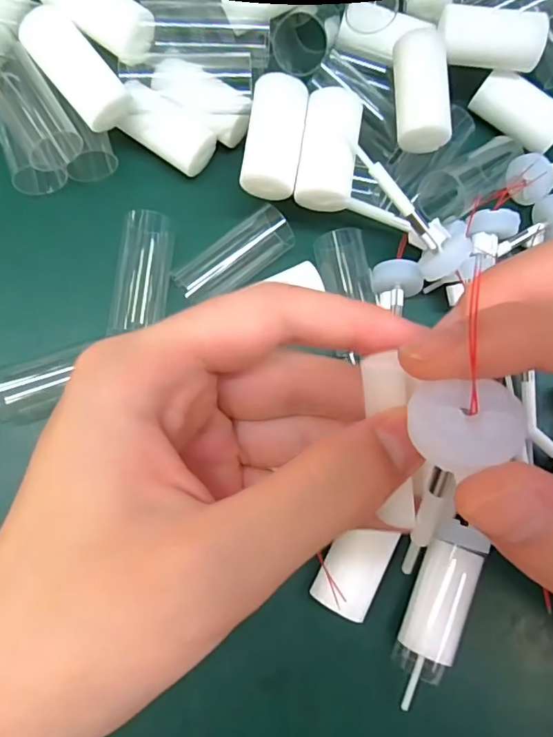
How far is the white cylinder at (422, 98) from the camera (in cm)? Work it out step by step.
Edge pixels: (418, 29), (426, 153)
Actual size ≈ 5.0 cm
Size in the image = √((426 − 418)² + (153 − 29)²) = 124 px
Focal length ≈ 510 px
Distance from the camera = focal length × actual size / size in the image = 510 × 5.0 / 124 = 20.6 cm
